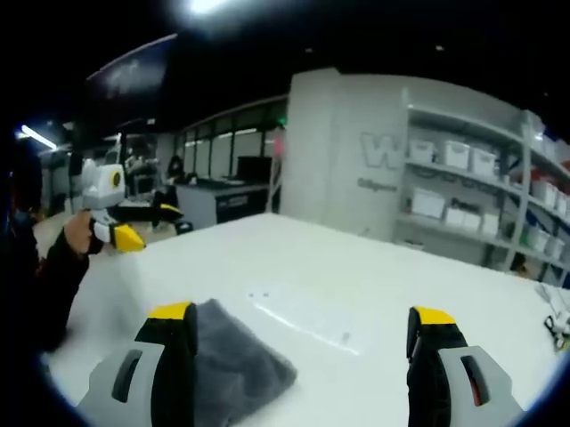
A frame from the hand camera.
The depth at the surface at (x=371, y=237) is 8.0 feet.
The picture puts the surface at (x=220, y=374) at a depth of 0.5 feet.
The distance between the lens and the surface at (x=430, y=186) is 6.2 feet.
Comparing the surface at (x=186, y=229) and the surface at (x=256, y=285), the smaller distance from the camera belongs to the surface at (x=256, y=285).
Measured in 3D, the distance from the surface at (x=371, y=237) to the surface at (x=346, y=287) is 7.1 feet.
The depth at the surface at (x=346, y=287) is 1.5 feet.
